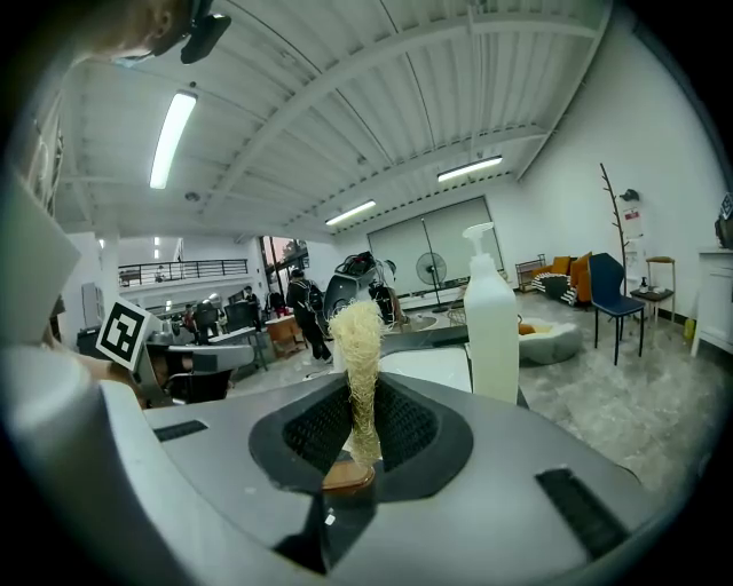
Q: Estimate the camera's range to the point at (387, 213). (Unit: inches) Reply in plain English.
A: The camera is separated from the point at (387, 213) by 188.9 in.
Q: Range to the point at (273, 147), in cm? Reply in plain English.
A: From where the picture was taken, the point at (273, 147) is about 168.9 cm away.
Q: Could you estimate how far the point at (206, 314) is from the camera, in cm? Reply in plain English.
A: The camera is separated from the point at (206, 314) by 276.5 cm.
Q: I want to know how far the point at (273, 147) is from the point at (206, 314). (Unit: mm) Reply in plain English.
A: In the real scene, the point at (273, 147) and the point at (206, 314) are separated by 3286 mm, point to point.
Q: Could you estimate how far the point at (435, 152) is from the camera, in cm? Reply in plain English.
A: The distance from the camera to the point at (435, 152) is 237.9 cm.
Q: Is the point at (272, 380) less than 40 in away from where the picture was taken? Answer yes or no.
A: no
